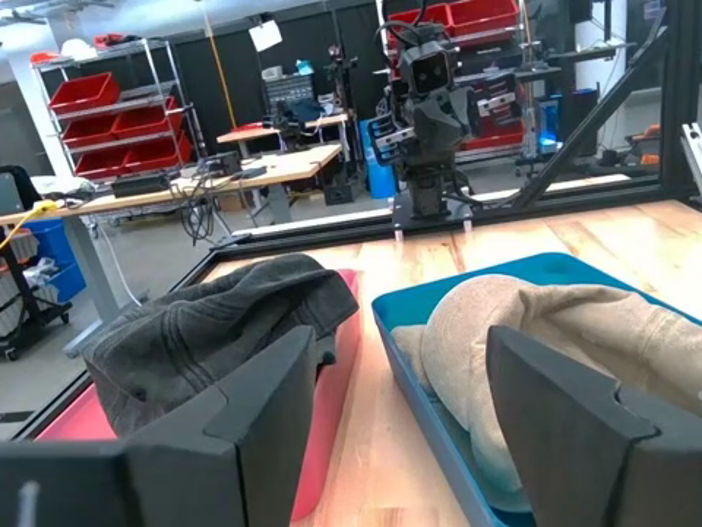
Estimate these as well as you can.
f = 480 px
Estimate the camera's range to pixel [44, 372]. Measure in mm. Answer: 2395
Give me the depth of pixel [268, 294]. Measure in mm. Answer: 316
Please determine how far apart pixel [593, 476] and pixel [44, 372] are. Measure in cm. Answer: 286.3
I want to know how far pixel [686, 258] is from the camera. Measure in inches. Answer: 20.3
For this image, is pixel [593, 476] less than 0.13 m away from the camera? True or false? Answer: True
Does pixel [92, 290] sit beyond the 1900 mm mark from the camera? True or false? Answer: True
